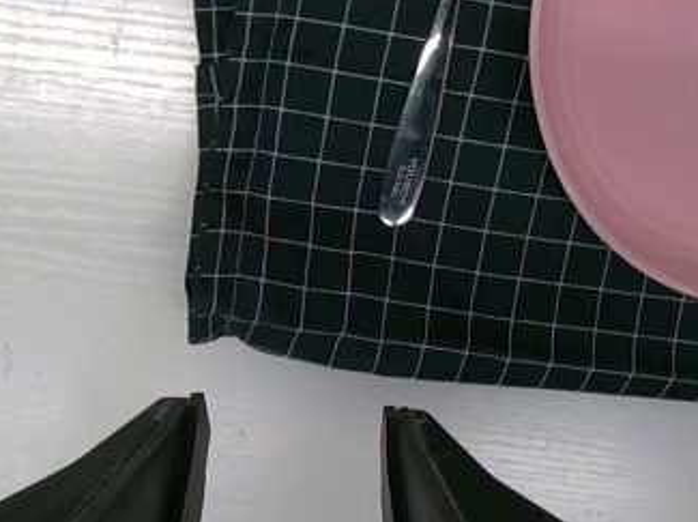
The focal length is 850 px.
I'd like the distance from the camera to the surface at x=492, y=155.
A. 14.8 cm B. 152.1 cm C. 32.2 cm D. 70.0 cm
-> C. 32.2 cm
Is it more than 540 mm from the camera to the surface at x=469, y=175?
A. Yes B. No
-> B. No
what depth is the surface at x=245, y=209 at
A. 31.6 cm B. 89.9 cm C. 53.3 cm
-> A. 31.6 cm
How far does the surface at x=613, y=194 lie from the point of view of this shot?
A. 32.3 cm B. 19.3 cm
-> A. 32.3 cm
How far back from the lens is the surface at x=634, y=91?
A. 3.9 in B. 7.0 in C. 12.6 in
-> C. 12.6 in
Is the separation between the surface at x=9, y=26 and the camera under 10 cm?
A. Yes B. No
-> B. No
